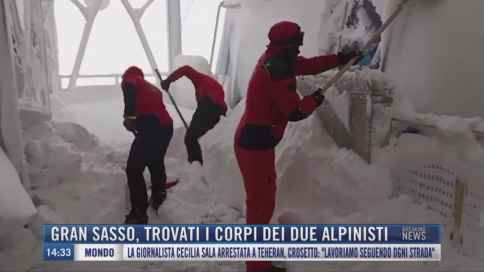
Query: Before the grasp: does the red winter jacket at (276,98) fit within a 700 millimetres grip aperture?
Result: Yes.
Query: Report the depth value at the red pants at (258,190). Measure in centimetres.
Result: About 424.0 centimetres.
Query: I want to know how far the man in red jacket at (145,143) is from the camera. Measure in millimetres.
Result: About 4974 millimetres.
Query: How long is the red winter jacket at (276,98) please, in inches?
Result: About 32.7 inches.
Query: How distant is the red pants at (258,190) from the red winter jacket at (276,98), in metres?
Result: About 0.733 metres.
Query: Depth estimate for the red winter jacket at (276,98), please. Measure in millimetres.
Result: About 4046 millimetres.
